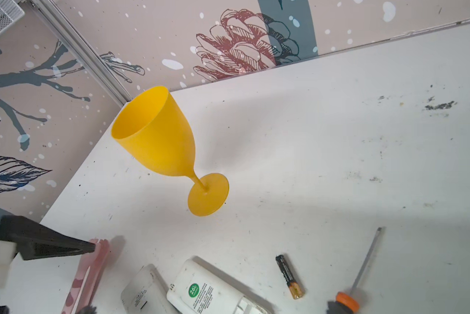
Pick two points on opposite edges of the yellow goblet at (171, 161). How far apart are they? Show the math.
True size ≈ 18.4 cm
Opposite edges: (132, 101), (207, 215)
Size in the image = √((207 - 132)² + (215 - 101)²) = 136 px
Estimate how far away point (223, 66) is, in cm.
60.4
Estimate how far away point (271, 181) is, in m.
0.347
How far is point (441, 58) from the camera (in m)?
0.319
